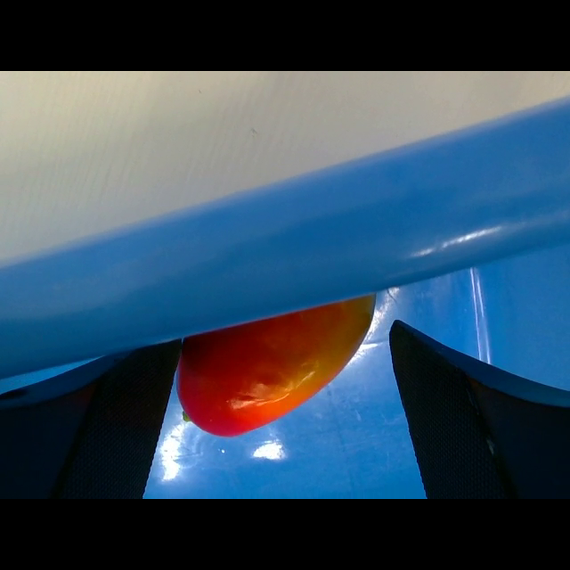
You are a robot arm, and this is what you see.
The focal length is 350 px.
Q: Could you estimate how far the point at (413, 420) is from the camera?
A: 4.8 inches
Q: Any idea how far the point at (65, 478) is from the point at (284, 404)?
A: 2.9 inches
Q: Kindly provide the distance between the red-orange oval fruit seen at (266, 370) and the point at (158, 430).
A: 1.8 inches
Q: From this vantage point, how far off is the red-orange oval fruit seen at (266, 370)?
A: 5.1 inches
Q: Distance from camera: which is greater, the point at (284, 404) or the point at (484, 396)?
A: the point at (284, 404)
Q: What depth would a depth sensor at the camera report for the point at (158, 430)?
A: 5.0 inches
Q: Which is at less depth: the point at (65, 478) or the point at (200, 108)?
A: the point at (65, 478)
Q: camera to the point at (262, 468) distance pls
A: 9.1 inches
